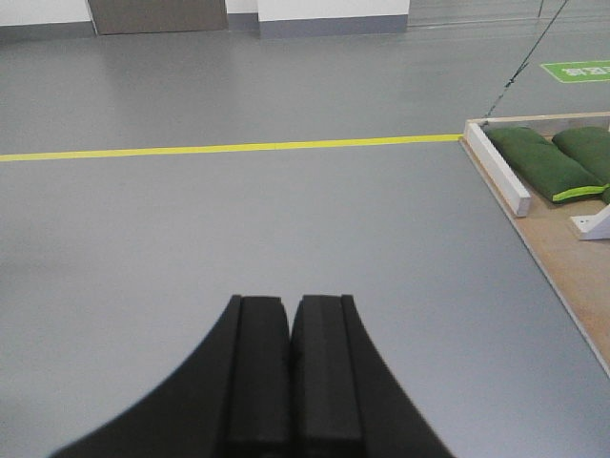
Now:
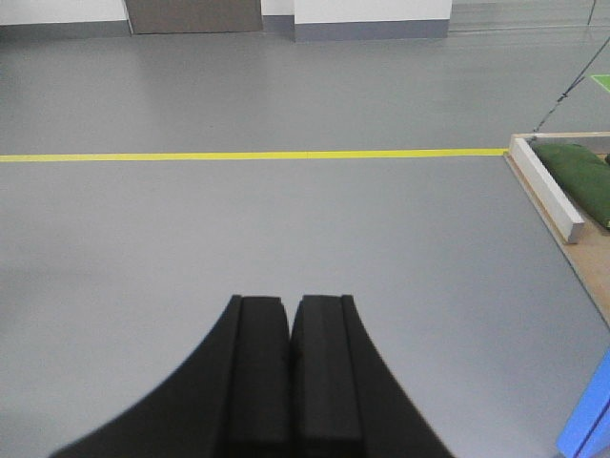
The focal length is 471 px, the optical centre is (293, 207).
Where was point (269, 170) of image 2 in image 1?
[238, 161]
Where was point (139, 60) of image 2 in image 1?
[105, 60]
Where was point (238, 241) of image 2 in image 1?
[210, 229]
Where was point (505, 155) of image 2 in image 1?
[460, 139]
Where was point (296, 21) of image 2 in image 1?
[260, 19]
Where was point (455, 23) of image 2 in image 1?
[413, 18]
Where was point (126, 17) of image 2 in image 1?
[90, 18]
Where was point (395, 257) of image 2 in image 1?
[359, 236]
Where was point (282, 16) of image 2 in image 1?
[246, 14]
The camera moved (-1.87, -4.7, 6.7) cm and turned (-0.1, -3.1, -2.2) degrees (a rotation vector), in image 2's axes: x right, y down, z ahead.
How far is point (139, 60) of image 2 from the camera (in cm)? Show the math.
In image 1: (105, 60)
Lens distortion: small
Corrected for the turn = (105, 60) rotated by (0.1, 3.1, 2.2) degrees = (139, 55)
Shift in y = 55 − 60 = -5 px, too small to triangulate
Estimated depth ≈ 295.3 cm
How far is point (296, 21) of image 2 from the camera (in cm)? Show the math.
In image 1: (260, 19)
Lens distortion: small
Corrected for the turn = (260, 19) rotated by (0.1, 3.1, 2.2) degrees = (293, 18)
Shift in x = 293 − 296 = -3 px, too small to triangulate
Estimated depth ≈ 301.3 cm
